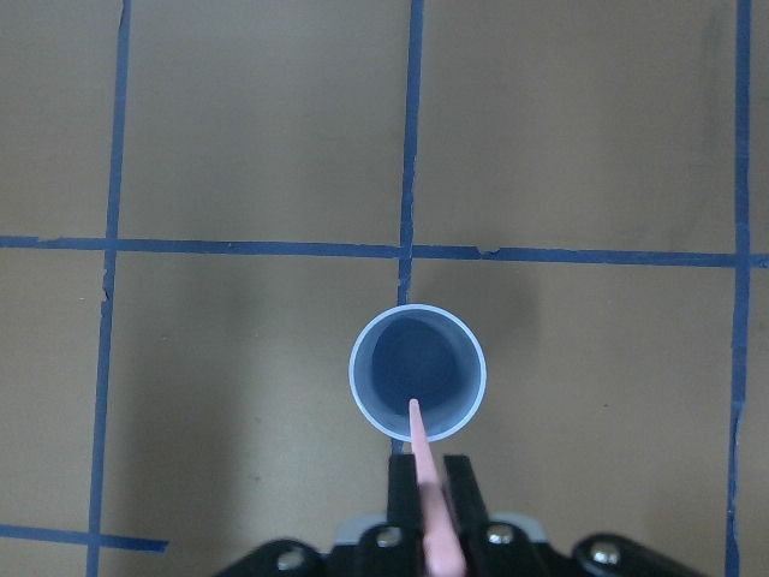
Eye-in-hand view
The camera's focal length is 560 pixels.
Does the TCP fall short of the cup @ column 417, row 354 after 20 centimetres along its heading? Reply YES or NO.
YES
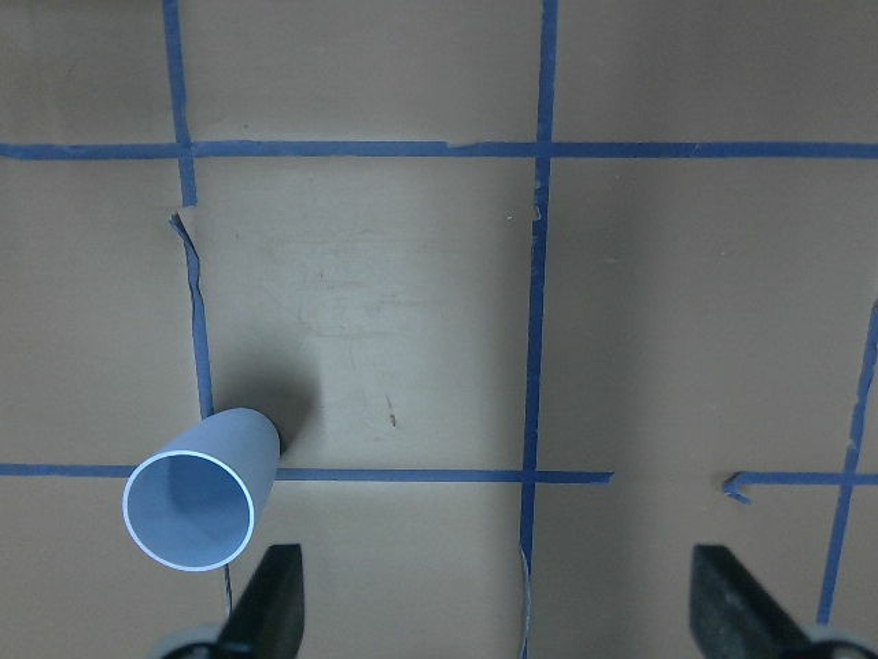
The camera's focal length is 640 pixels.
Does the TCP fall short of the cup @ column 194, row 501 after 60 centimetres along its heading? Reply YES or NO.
NO
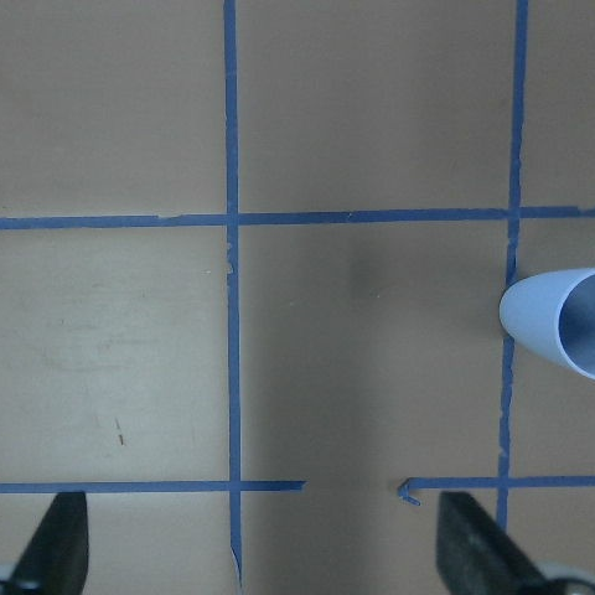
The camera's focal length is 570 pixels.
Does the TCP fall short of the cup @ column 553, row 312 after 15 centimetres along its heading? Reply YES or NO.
YES
